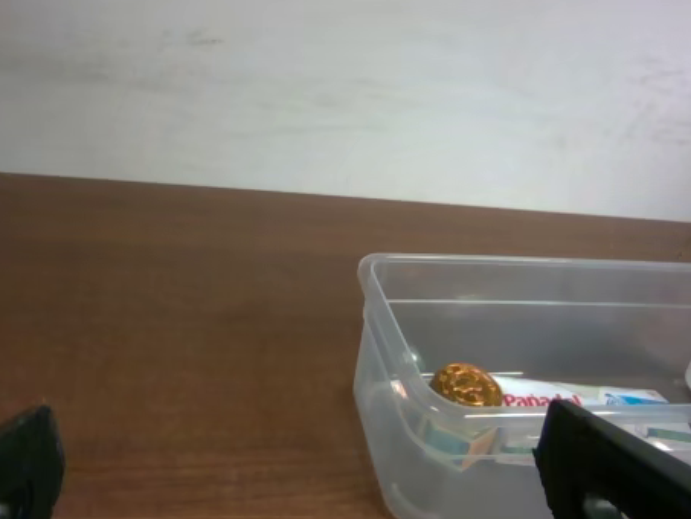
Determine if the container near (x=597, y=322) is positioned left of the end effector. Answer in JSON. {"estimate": false}
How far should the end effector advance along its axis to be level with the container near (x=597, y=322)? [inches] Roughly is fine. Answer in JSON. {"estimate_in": 9}
